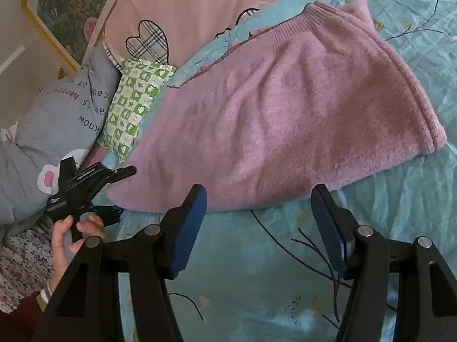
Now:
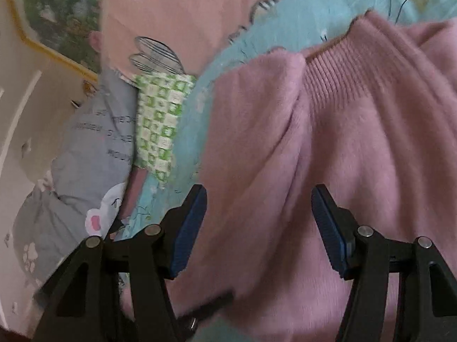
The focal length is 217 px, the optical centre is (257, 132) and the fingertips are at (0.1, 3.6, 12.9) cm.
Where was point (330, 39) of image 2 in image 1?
[290, 18]
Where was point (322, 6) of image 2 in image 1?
[291, 9]
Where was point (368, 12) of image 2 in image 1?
[316, 2]
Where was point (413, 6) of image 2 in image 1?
[344, 1]
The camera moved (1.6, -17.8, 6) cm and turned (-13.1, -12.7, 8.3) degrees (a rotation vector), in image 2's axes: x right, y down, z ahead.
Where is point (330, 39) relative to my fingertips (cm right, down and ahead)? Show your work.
Same point in image 1: (290, 18)
Lens distortion: too large to triangulate
Depth by eye ≈ 21.7 cm
Right of the camera ≈ 8.1 cm
Down from the camera ≈ -10.5 cm
Offset = (right, down, depth) − fingertips = (8.1, -10.5, 21.7) − (0.1, 3.6, 12.9) = (8.0, -14.1, 8.8) cm
Is that point where the fingertips would close? no
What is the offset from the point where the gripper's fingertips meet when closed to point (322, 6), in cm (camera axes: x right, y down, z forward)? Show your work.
Same point in image 1: (291, 9)
Lens distortion: too large to triangulate
Depth by eye ≈ 23.4 cm
Right of the camera ≈ 8.2 cm
Down from the camera ≈ -16.2 cm
Offset = (right, down, depth) − fingertips = (8.2, -16.2, 23.4) − (0.1, 3.6, 12.9) = (8.1, -19.8, 10.5) cm
Is that point where the fingertips would close? no
